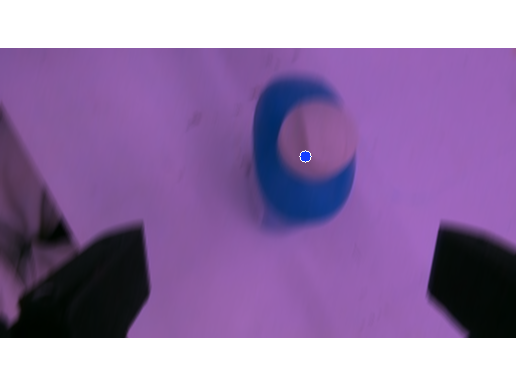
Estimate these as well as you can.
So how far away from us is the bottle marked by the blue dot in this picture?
12.4 cm
